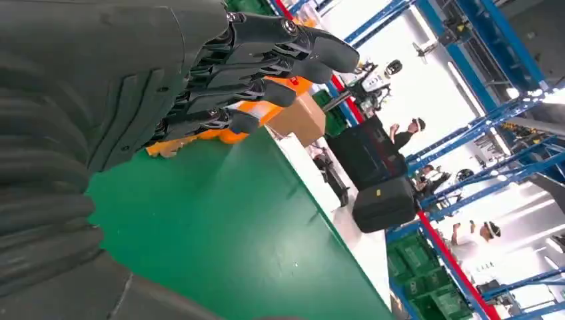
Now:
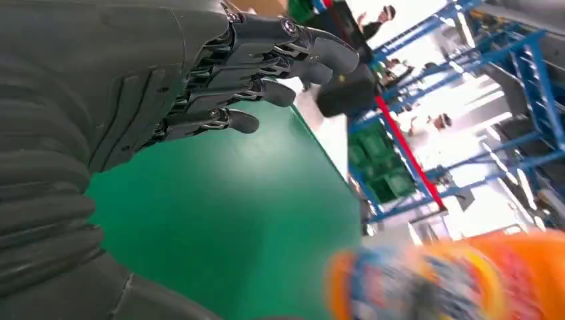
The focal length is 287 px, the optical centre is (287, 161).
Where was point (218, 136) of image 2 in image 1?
[251, 263]
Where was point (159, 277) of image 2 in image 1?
out of view
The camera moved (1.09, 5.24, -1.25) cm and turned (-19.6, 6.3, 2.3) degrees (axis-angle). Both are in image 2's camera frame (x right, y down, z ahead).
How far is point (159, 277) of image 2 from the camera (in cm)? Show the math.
Same point in image 1: out of view, so can't triangulate
Estimated depth ≈ 31.0 cm
